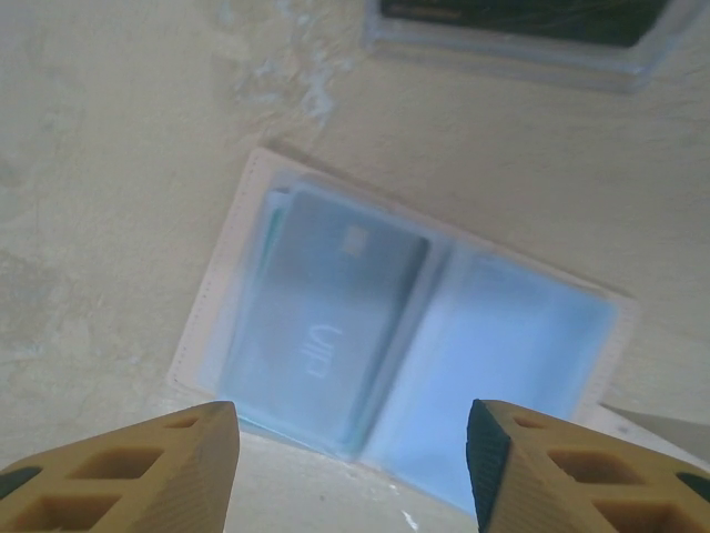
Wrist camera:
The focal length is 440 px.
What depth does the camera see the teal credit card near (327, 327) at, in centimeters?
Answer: 17.1
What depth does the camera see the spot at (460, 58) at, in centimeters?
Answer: 16.8
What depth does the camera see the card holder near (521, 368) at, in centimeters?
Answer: 16.9
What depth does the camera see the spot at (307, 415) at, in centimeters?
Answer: 17.4
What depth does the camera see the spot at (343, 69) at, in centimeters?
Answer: 17.3
